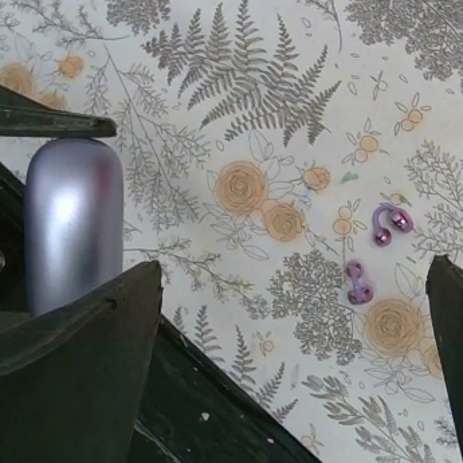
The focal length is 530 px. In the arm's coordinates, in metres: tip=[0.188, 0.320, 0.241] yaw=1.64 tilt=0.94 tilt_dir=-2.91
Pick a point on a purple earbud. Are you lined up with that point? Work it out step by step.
Purple earbud: pixel (399, 219)
Where the gripper would land if lowered straight down: (371, 249)
Gap right in the picture ~ 0.020 m
Gap up in the picture ~ 0.021 m
Picture right, in the arm's axes = (cos(yaw), sin(yaw)) = (cos(1.64), sin(1.64)) = (-0.069, 0.998)
Picture up, in the arm's axes = (-sin(yaw), cos(yaw)) = (-0.998, -0.069)
Move = gap right * picture right + gap up * picture up = 0.020 * (-0.069, 0.998) + 0.021 * (-0.998, -0.069) = (-0.022, 0.019) m
New position = tip + move = (0.188, 0.320) + (-0.022, 0.019) = (0.166, 0.339) m
Distance to move = sqrt((-0.022)**2 + 0.019**2) = 0.029 m
Lined up (within 0.02 m)? 0.029 >= 0.02, so no
